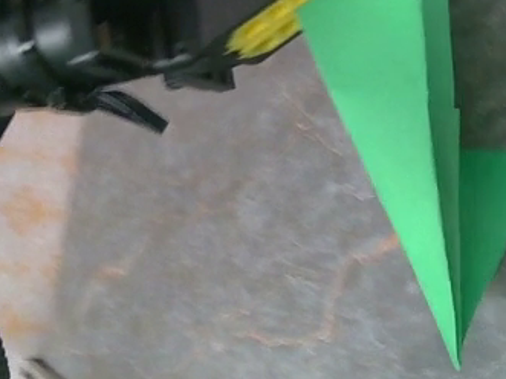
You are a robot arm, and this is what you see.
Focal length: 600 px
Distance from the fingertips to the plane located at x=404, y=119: 13.3 cm.
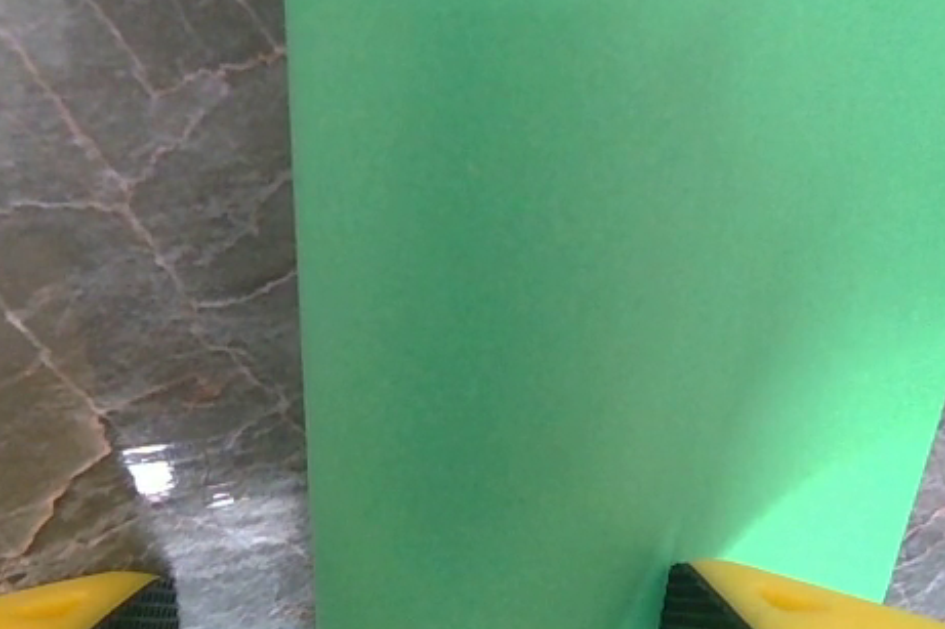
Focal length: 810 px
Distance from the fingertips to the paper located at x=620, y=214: 4.9 cm.
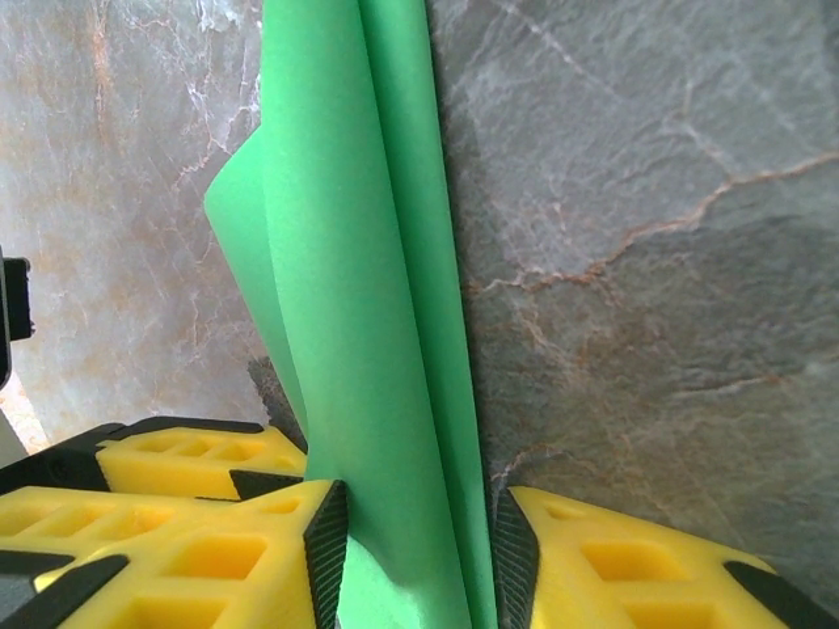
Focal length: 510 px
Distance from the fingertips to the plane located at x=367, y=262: 4.6 cm.
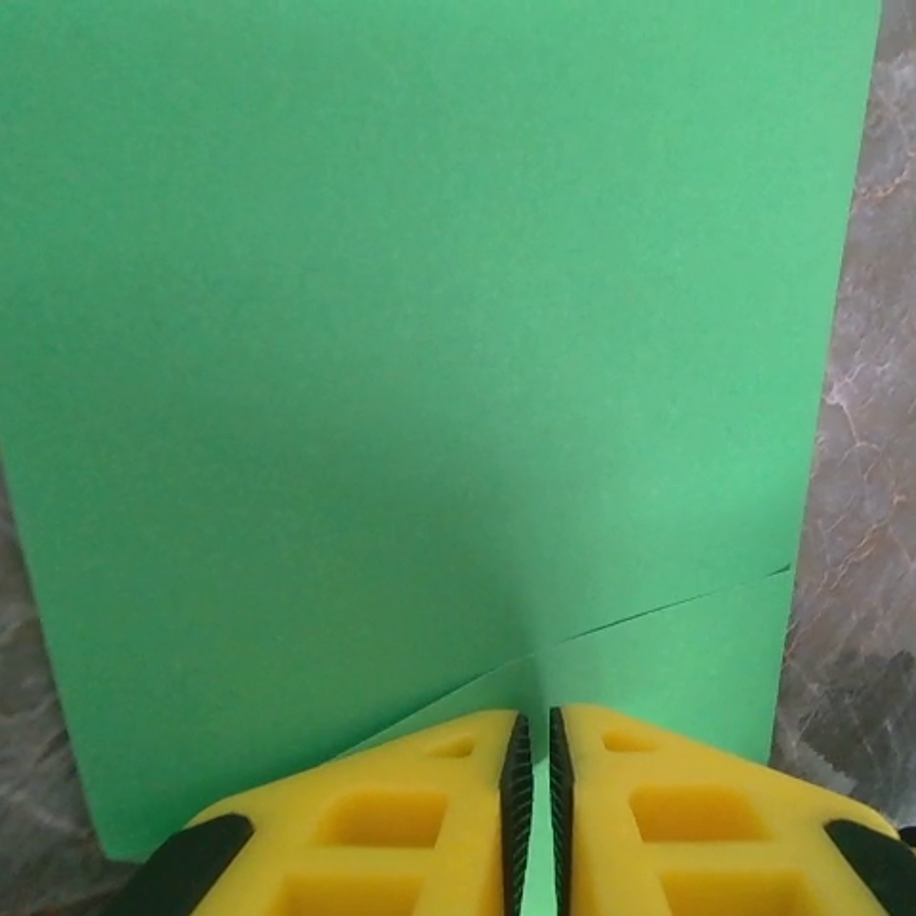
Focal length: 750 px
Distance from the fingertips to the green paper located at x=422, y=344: 5.1 cm.
